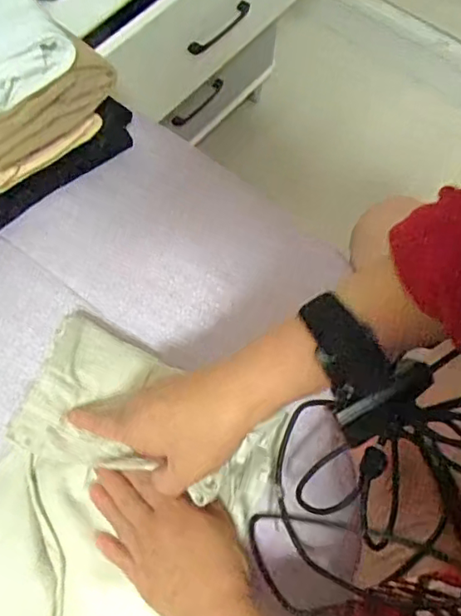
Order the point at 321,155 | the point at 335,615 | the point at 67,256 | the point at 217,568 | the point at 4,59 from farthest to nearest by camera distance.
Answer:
the point at 321,155, the point at 67,256, the point at 4,59, the point at 335,615, the point at 217,568

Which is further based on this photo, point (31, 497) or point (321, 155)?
point (321, 155)

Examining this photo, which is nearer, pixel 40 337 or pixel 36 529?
pixel 36 529

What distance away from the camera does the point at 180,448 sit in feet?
1.222

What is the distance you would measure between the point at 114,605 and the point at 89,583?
0.025 meters

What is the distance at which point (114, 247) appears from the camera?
584 millimetres

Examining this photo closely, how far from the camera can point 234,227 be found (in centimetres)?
60.4

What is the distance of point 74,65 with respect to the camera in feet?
1.768

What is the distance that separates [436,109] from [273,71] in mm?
359

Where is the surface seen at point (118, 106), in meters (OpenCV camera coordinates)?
(-0.122, -0.219, 0.634)

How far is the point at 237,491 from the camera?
1.564 feet

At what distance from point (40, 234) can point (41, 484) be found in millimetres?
246

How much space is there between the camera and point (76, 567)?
45.7 cm

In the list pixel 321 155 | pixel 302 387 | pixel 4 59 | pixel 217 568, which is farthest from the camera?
pixel 321 155

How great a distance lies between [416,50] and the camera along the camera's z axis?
4.012 feet

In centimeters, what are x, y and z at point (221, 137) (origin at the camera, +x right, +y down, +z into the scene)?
(-2.0, -37.8, 129.2)

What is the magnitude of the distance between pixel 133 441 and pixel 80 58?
0.366m

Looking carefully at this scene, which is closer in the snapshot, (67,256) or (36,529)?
(36,529)

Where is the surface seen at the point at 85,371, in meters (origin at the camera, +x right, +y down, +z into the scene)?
(-0.117, 0.051, 0.472)

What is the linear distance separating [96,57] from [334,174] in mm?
859

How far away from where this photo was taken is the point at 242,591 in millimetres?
383

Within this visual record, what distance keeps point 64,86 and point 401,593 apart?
1.675ft

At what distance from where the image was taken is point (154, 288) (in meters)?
0.572
